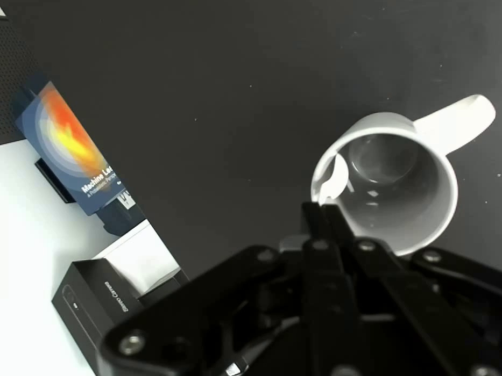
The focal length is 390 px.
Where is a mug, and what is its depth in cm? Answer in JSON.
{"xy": [384, 173], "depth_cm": 35.5}
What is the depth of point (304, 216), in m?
0.157
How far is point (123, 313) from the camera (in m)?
0.693
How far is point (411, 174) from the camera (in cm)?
34.1
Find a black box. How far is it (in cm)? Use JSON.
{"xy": [95, 301], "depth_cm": 69.2}
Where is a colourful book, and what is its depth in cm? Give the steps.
Position in the image: (47, 122)
Edge pixels: (32, 102), (107, 202)
Apparent span = √((107 - 32)² + (202 - 102)²) = 125 px
Physical span ≈ 23.8 cm
Depth = focal length · physical span / apparent span = 390 · 23.8 / 125 = 74.3 cm
